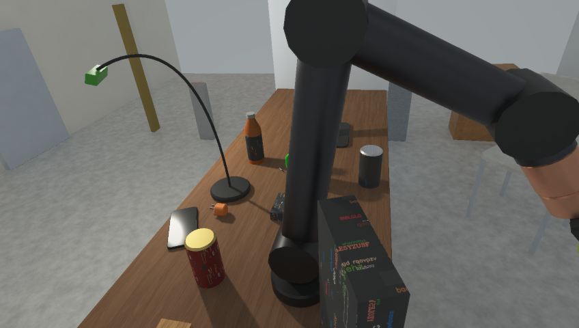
**If I'm looking through this camera, how far away is the can near column 205, row 257 (m)? Number only.**
0.658

**If I'm looking through this camera, how far away is the surface at column 252, row 179 (m)? Number only.**
1.071

**If I'm looking through this camera, how far away is the phone near column 181, row 226 (m)? Number only.**
0.878

**If I'm looking through this camera, how far away is the plug near column 220, row 209 (m)? Number only.**
0.900

**If I'm looking through this camera, how far away is the box near column 356, row 270 (m)? Number only.**
0.359

**If I'm looking through this camera, how far away is the surface at column 188, row 231 (m)? Number only.**
0.857

